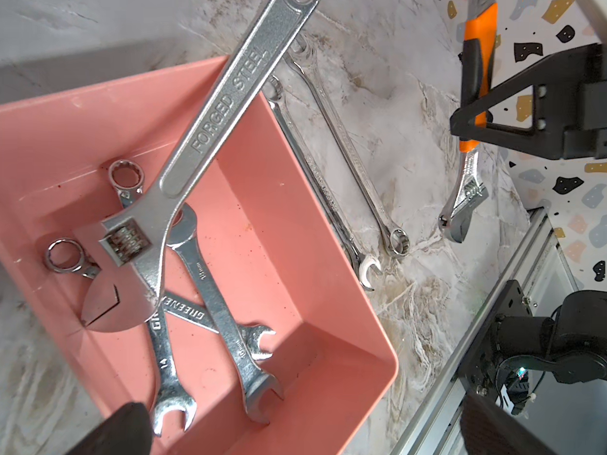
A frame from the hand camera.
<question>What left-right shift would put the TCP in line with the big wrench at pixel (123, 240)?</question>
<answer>Left: 11.0 centimeters.</answer>
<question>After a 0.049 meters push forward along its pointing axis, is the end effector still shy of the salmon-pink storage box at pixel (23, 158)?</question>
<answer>Yes.</answer>
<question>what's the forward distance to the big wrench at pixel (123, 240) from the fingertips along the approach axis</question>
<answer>10.9 centimeters.</answer>
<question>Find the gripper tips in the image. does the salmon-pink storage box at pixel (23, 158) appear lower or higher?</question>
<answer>Higher.</answer>
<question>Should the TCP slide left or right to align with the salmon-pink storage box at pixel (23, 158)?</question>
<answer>Left.</answer>
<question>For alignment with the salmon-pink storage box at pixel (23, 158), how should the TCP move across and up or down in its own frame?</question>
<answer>Left: 14.4 centimeters and up: 4.4 centimeters.</answer>
